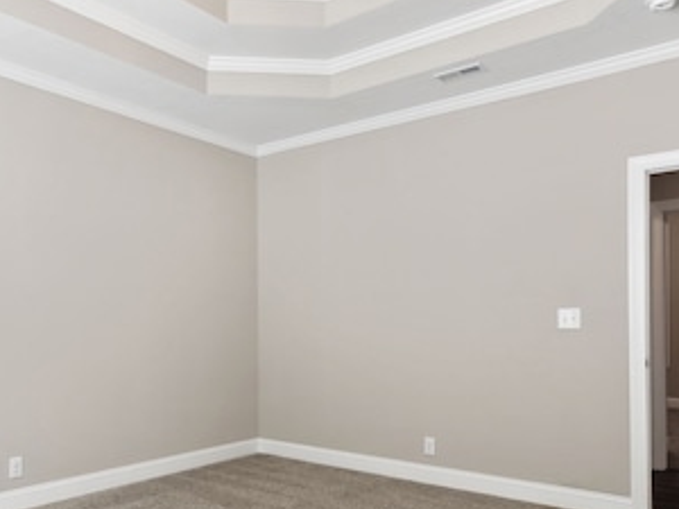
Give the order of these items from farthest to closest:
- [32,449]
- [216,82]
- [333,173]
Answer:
[333,173]
[216,82]
[32,449]

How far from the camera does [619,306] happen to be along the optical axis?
3.94 metres

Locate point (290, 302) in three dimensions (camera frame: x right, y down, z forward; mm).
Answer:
(-440, 427, 5344)

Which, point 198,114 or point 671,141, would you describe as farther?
point 198,114

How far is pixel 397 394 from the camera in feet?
15.4

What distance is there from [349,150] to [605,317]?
227 cm

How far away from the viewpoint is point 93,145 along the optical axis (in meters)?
4.28

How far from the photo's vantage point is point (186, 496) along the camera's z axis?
394 centimetres

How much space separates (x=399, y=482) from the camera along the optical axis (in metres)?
4.45

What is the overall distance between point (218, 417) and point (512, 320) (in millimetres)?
2442

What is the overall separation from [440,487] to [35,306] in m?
3.02

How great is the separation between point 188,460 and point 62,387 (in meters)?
1.27

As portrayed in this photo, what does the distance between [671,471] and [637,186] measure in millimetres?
2540

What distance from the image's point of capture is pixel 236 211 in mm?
5415

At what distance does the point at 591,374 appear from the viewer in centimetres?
399

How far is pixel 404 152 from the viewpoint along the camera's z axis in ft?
16.0

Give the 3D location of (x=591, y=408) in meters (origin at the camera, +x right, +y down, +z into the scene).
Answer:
(1.53, 0.97, 3.96)

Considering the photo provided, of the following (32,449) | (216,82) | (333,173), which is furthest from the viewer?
(333,173)

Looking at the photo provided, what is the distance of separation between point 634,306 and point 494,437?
3.96 feet

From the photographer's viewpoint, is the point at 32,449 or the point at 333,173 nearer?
the point at 32,449

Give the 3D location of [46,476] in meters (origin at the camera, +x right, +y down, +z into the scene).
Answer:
(-1.90, 1.43, 3.70)

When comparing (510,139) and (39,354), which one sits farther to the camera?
(510,139)

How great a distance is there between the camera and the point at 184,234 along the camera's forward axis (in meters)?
4.90
